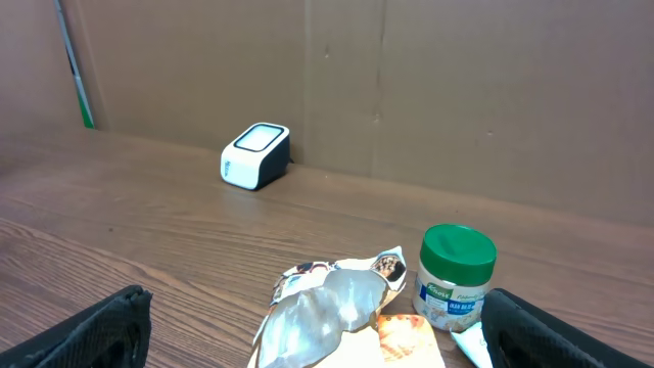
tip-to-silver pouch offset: Right: 0.011 metres / down: 0.146 metres / forward: 0.143 metres
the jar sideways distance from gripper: Right: 0.114 metres
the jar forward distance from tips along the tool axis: 0.157 metres
